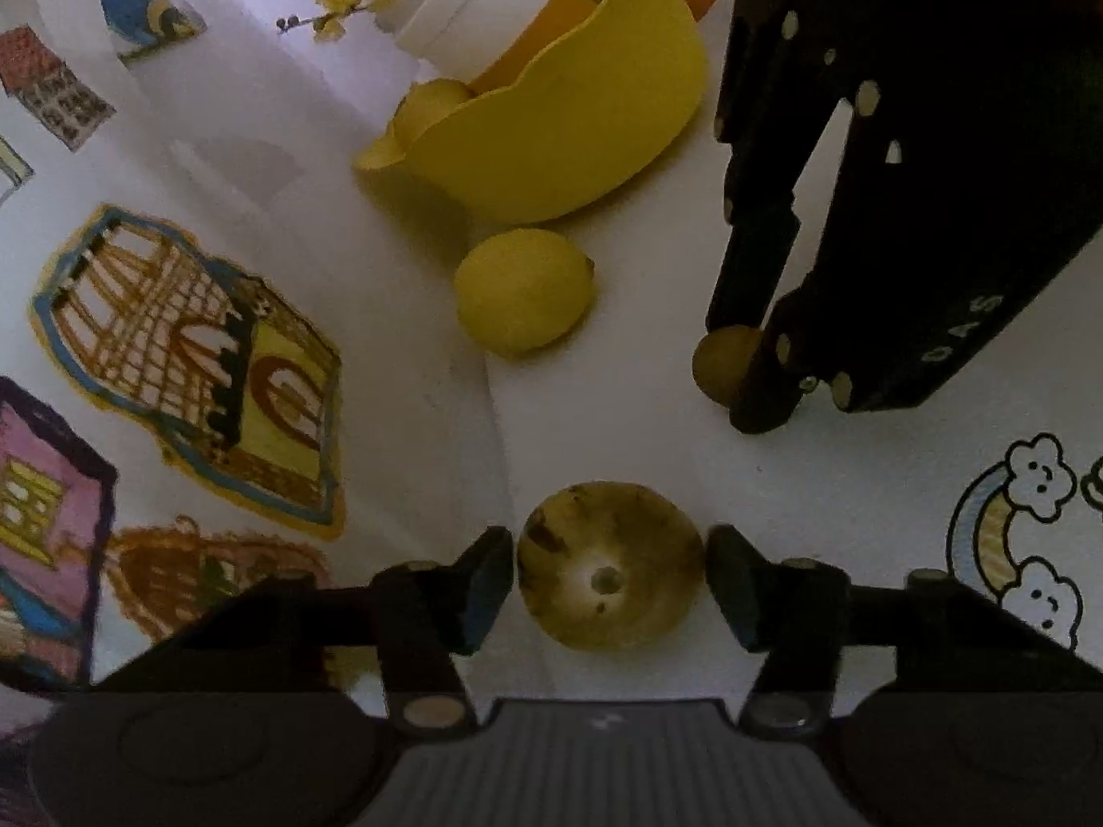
> Starting above the speckled tan fruit seen at (723,356), does the gripper need to move right in the image to reach the lemon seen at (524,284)?
A) no
B) yes
A)
> Which way, rightward or leftward in the camera's view, must the speckled tan fruit seen at (723,356) be slid to knock into the lemon?
A) leftward
B) rightward
A)
> In standard image coordinates, where y grows downward, which of the large round yellow-brown fruit seen at (608,554) or the lemon has the smaller y value?
A) the large round yellow-brown fruit
B) the lemon
B)
> If you crop this photo a little at a time from the bottom edge, which of the lemon or the large round yellow-brown fruit seen at (608,554) gets cut off first?
A) the large round yellow-brown fruit
B) the lemon
A)
